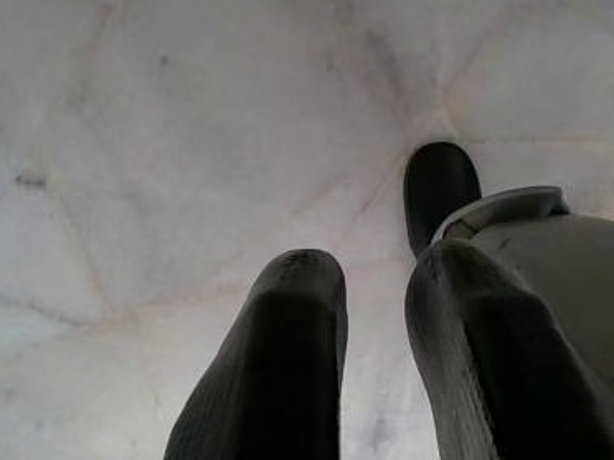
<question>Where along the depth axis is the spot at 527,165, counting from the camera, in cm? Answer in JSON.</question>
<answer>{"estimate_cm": 63}</answer>
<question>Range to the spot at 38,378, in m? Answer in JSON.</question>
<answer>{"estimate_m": 0.70}</answer>
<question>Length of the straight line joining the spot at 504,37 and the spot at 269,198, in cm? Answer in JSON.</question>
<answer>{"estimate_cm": 27}</answer>
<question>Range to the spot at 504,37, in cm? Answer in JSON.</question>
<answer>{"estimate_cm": 62}</answer>
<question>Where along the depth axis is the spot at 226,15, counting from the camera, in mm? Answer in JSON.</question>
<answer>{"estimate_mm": 641}</answer>
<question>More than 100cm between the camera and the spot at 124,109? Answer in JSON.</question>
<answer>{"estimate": false}</answer>
